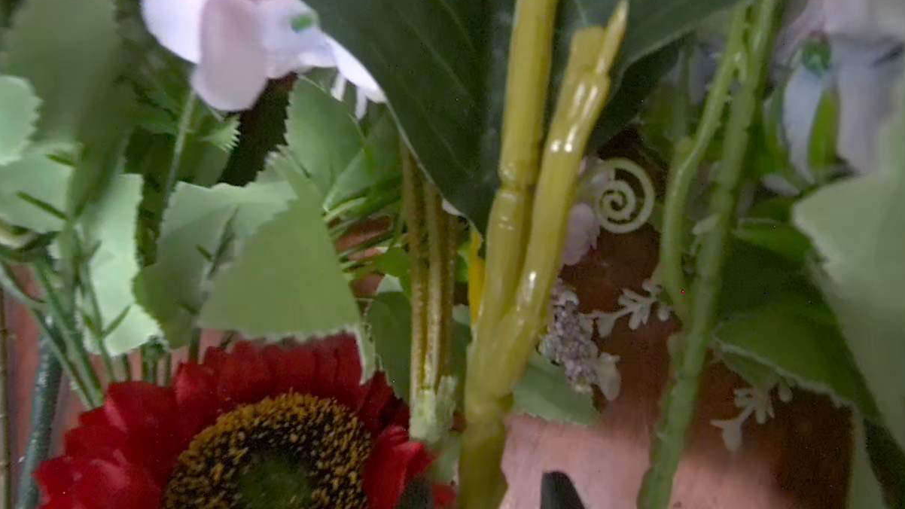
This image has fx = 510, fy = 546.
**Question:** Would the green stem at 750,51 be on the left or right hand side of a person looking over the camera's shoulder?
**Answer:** right

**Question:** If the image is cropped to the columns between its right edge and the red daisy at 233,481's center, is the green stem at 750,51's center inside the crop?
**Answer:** yes

